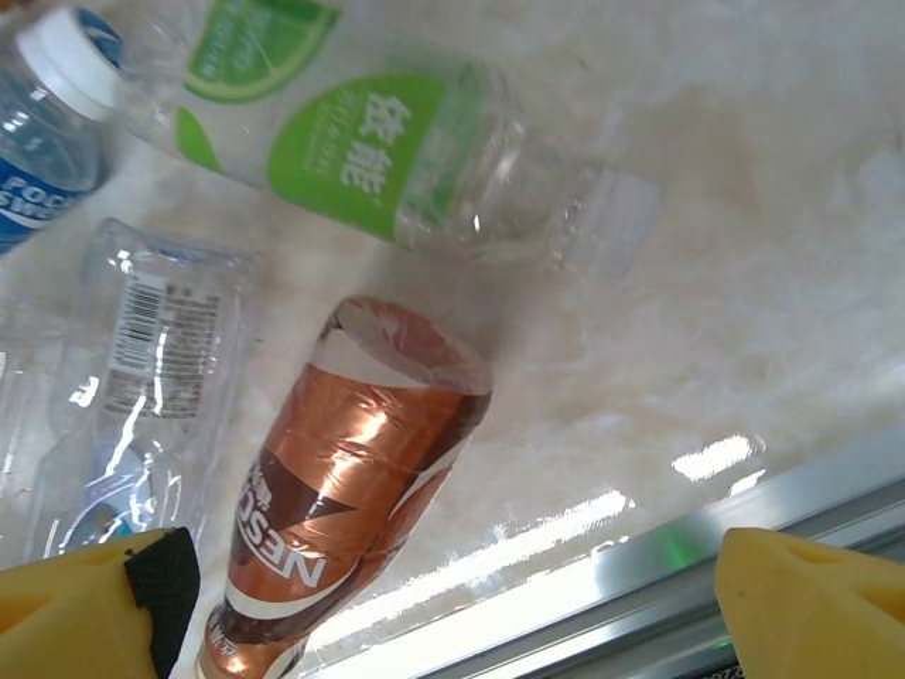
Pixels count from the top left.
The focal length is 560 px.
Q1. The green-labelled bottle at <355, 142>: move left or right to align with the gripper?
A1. Right.

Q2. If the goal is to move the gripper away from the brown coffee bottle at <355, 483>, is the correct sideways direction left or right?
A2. Right.

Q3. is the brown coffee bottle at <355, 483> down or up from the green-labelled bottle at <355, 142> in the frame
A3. Down.

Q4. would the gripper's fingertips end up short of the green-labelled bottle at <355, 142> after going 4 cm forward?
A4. Yep.

